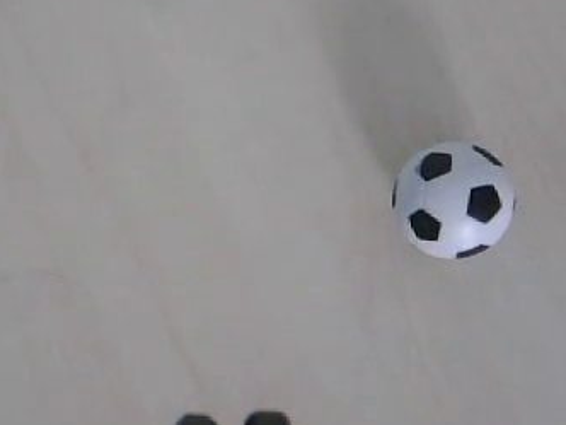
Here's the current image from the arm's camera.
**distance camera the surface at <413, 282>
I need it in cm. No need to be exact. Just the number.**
27

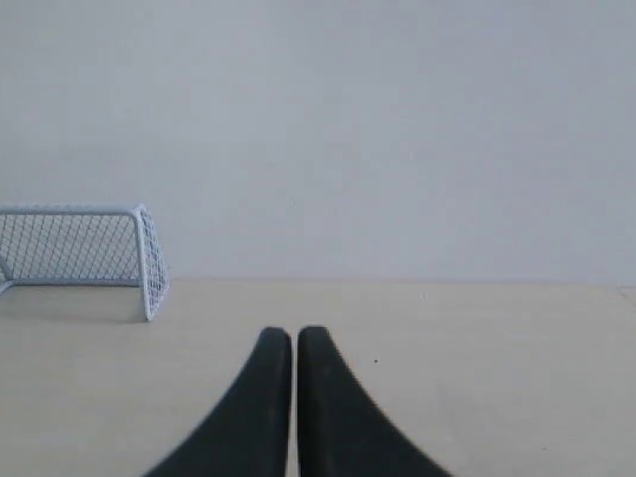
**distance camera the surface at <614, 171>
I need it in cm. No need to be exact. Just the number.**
65

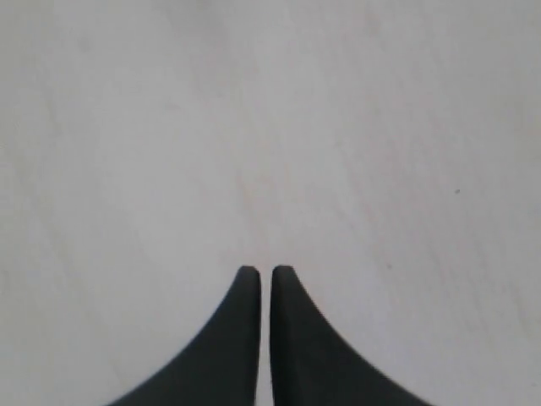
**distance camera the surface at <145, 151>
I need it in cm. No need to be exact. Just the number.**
15

